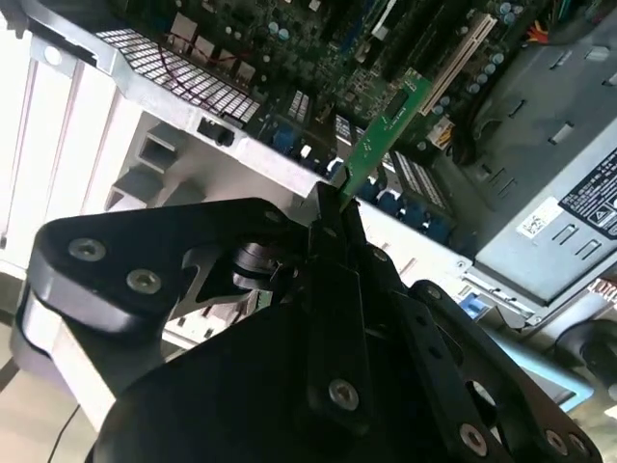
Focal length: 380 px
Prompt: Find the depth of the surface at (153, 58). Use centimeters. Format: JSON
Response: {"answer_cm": 26.1}

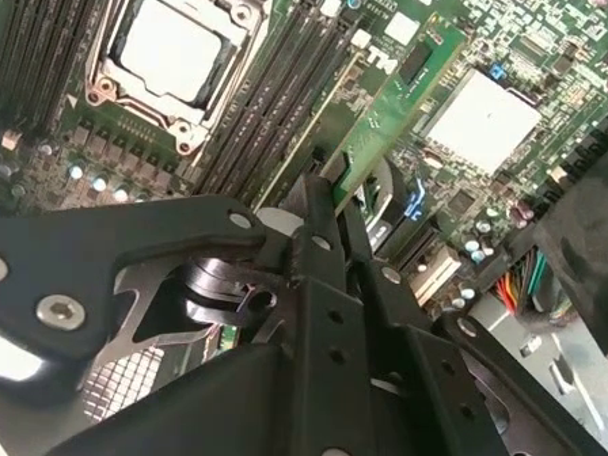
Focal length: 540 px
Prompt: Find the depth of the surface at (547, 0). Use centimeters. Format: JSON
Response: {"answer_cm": 26.0}

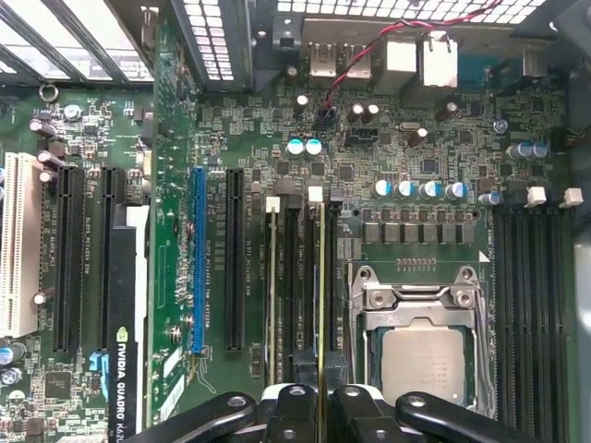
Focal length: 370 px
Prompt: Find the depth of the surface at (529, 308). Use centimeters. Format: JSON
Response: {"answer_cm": 19.7}

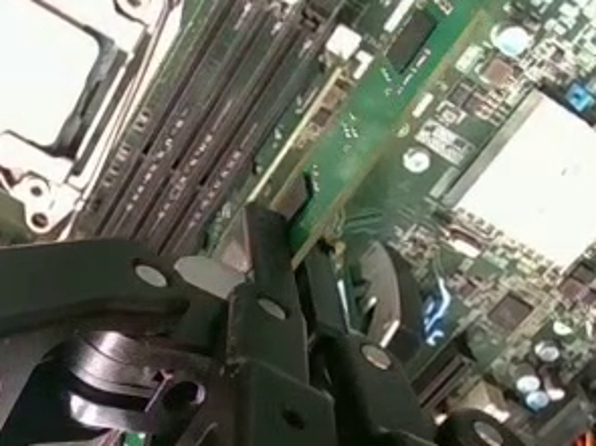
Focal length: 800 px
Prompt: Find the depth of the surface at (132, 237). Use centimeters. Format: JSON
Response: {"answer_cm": 26.2}

